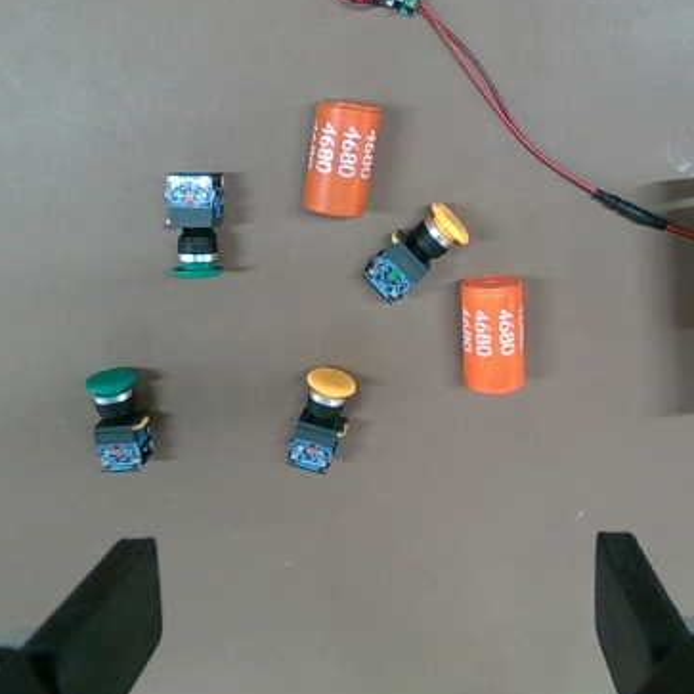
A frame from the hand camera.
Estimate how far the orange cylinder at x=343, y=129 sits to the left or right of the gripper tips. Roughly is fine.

It's 0.05 metres left.

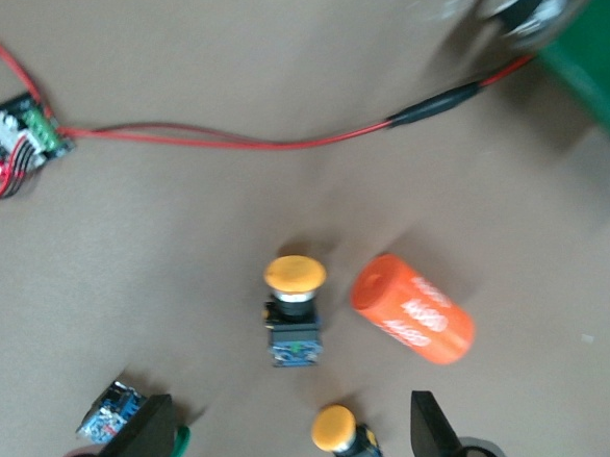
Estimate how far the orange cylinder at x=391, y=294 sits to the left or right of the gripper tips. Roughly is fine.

It's 0.06 metres right.

